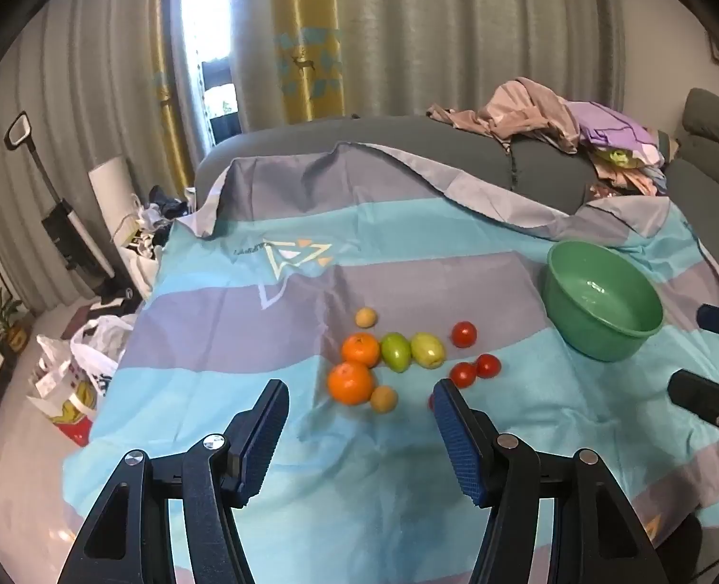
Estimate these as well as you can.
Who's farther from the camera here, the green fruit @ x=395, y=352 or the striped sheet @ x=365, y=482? That's the green fruit.
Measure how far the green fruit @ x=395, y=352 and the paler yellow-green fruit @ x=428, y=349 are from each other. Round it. That's roughly 4 centimeters.
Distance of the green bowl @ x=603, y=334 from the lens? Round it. 25 centimeters.
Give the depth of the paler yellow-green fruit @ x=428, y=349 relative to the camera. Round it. That's 31 centimeters.
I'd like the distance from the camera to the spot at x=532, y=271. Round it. Close to 40 centimeters.
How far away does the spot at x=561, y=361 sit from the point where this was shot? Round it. Somewhere near 27 centimeters.
